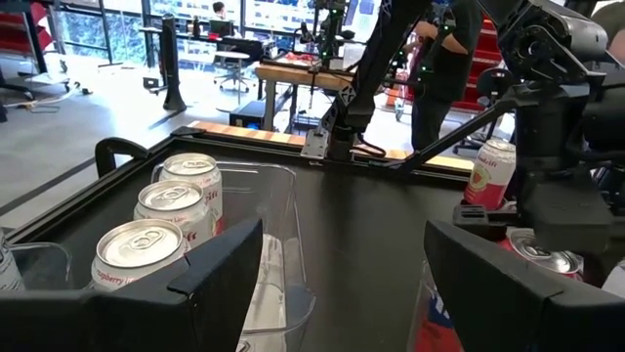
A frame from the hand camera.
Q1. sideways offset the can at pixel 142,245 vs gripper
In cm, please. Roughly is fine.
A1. left by 13 cm

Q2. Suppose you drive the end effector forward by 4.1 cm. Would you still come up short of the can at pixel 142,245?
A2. yep

